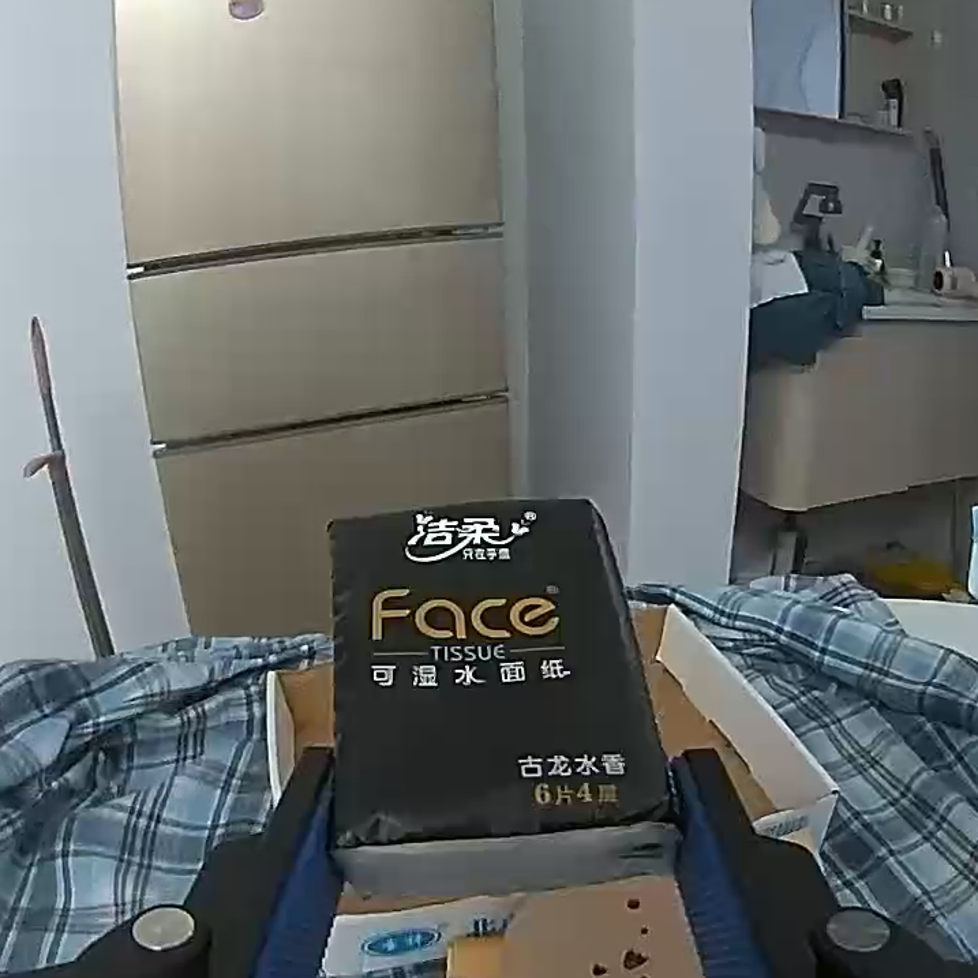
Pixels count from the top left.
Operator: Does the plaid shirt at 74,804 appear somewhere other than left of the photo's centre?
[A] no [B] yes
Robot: [A]
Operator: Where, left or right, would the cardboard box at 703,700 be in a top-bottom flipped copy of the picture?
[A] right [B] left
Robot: [A]
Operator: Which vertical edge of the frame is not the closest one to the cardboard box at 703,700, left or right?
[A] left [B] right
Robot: [A]
